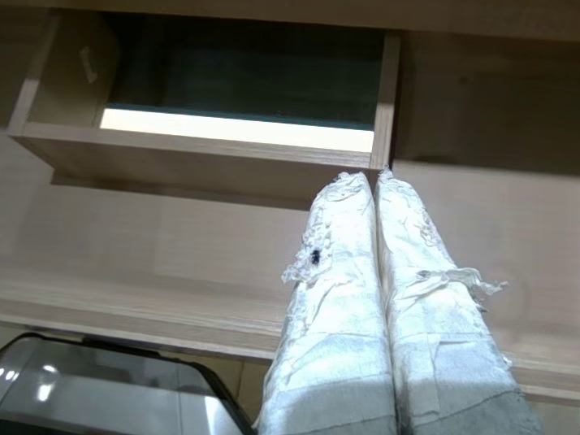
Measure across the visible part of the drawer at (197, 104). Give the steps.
Real size ~ 41.3 cm
Opposite edges: (22, 88), (391, 123)
Size in pixels = sqrt((391 - 22)**2 + (123 - 88)**2) = 371 px
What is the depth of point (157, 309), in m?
0.622
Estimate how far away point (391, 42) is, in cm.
57.6
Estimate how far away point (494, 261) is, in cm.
61.2
